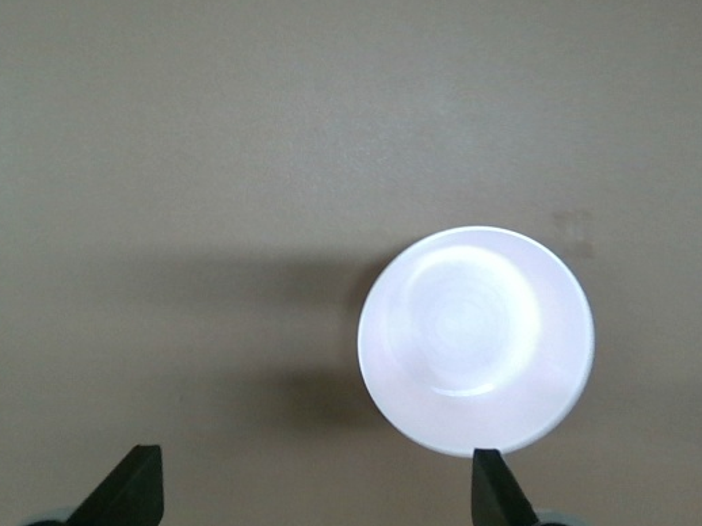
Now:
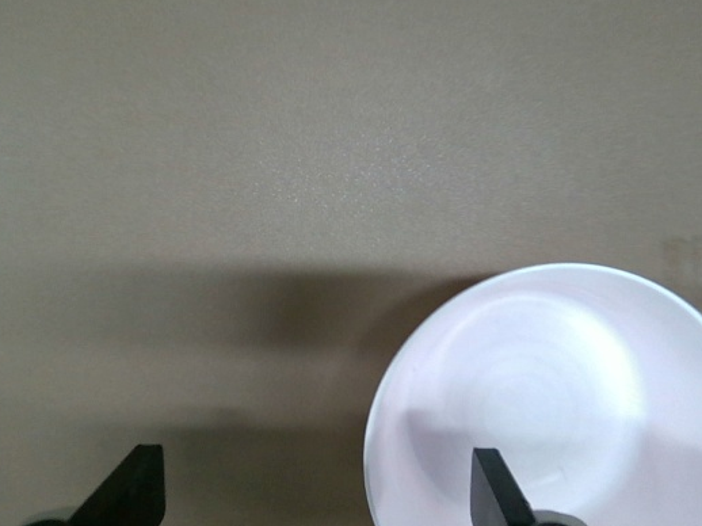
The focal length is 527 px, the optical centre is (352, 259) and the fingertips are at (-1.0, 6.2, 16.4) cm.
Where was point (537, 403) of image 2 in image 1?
[471, 319]
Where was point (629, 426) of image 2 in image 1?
[529, 333]
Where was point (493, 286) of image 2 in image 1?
[439, 241]
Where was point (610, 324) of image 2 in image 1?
[517, 268]
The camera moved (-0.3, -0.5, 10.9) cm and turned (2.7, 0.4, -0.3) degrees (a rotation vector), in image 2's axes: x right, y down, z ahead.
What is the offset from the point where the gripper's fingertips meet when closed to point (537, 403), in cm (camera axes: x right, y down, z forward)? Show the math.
Match in image 1: (471, 319)
Lens distortion: small
With the camera's turn undone = (471, 319) rotated by (-2.7, -0.4, 0.3) degrees = (468, 345)
Disparity in x = 468 - 537 = -69 px
Pixels from centre = 468 - 352 = 116 px
Depth = (focal length * move right - pixels from centre * move ahead) / disparity = (527 * (-0.3) - 116 * 10.9) / (-69) = (-158.1 - 1264.4) / (-69) = -1422.5 / (-69) = 20.6 cm
Right of the camera = (x - centre x) * depth / focal length = (537 - 352) * 20.6 / 527 = 7.2 cm
Down from the camera = (y - centre y) * depth / focal length = (403 - 259) * 20.6 / 527 = 5.6 cm
Offset = (right, down, depth) - fingertips = (7.2, 5.6, 20.6) - (-1.0, 6.2, 16.4) = (8.2, -0.6, 4.2) cm
Between the fingers? no
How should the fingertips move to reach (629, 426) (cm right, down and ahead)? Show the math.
Match in image 1: (529, 333)
Lens distortion: small
With the camera's turn undone = (529, 333) rotated by (-2.7, -0.4, 0.3) degrees = (526, 359)
Disparity in x = 526 - 629 = -103 px
Pixels from centre = 526 - 352 = 174 px
Depth = (focal length * move right - pixels from centre * move ahead) / disparity = (527 * (-0.3) - 174 * 10.9) / (-103) = (-158.1 - 1896.6) / (-103) = -2054.7 / (-103) = 19.9 cm
Right of the camera = (x - centre x) * depth / focal length = (629 - 352) * 19.9 / 527 = 10.5 cm
Down from the camera = (y - centre y) * depth / focal length = (426 - 259) * 19.9 / 527 = 6.3 cm
Offset = (right, down, depth) - fingertips = (10.5, 6.3, 19.9) - (-1.0, 6.2, 16.4) = (11.5, 0.1, 3.5) cm
Between the fingers? no
